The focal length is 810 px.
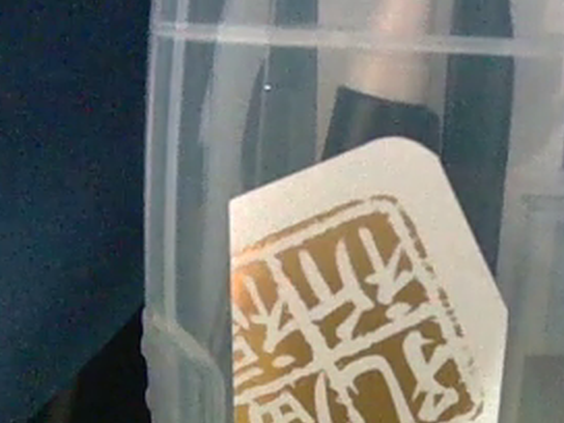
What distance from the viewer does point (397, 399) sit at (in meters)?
0.060

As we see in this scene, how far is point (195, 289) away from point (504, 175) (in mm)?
25

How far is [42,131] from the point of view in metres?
0.085

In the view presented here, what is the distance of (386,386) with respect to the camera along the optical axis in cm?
6.0

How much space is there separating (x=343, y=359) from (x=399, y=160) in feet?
0.051

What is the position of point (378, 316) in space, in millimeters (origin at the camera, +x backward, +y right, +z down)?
(-60, 7, 8)

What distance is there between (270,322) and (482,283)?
0.016m

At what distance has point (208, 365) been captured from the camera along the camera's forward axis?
63 millimetres

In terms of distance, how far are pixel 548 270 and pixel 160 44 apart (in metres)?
0.034

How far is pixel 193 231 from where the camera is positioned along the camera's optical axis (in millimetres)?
63

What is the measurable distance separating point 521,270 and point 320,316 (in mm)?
15

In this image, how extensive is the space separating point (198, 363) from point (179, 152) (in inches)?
0.64

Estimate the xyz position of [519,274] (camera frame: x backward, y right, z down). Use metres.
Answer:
(-0.059, 0.018, 0.005)

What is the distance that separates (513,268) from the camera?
59mm

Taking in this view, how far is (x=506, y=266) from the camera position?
0.059 meters

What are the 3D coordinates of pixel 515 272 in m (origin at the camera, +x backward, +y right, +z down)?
(-0.059, 0.017, 0.005)

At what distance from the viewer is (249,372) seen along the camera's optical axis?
62 mm

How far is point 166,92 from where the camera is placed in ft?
0.208
